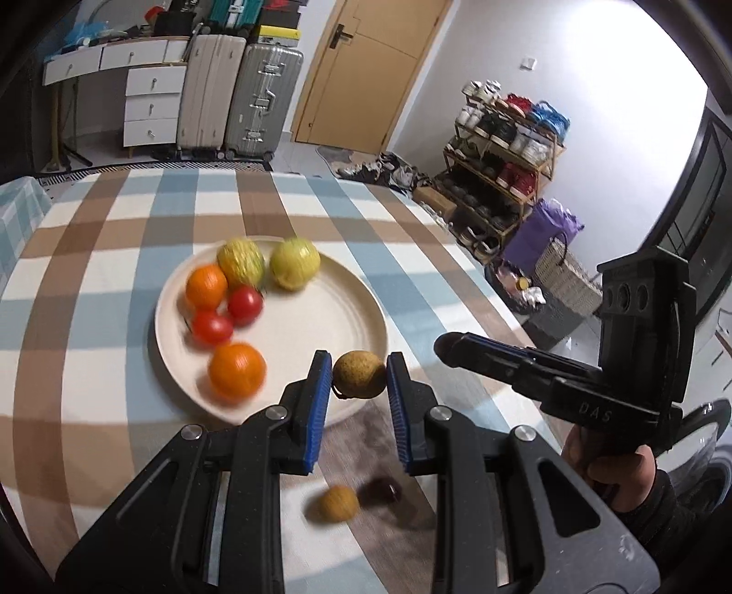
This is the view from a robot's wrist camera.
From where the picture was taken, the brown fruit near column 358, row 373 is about 12.8 centimetres away.
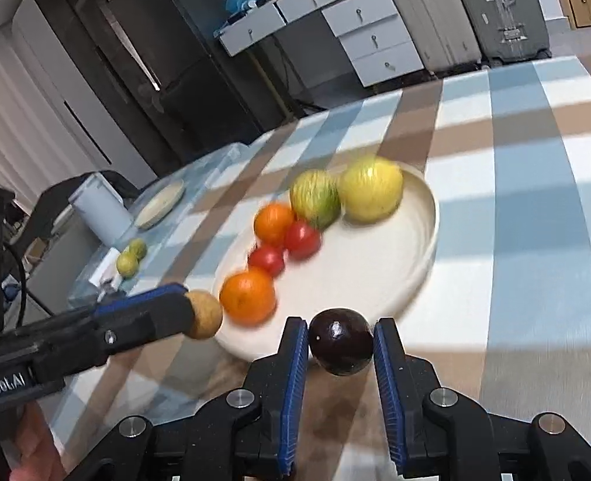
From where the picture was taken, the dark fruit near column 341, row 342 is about 12.3 centimetres away.
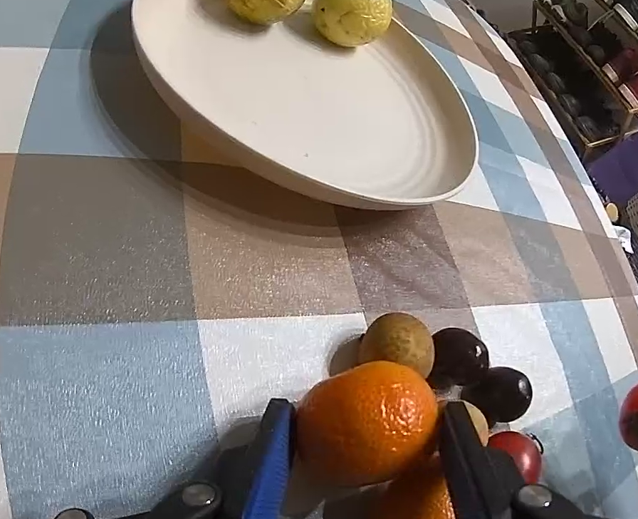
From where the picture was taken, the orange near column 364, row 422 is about 11.2 centimetres away.
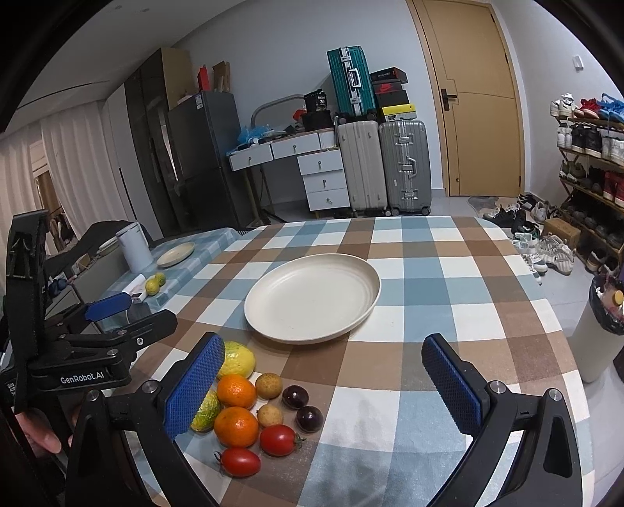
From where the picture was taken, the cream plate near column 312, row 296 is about 37.0 centimetres away.
